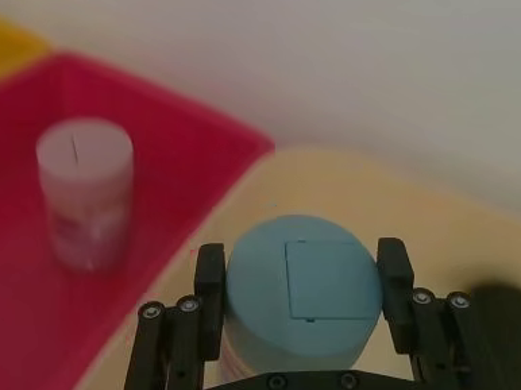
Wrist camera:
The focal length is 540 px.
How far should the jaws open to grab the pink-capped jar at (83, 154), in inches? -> 1.8in.
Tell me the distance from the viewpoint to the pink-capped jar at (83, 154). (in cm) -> 28.3cm.
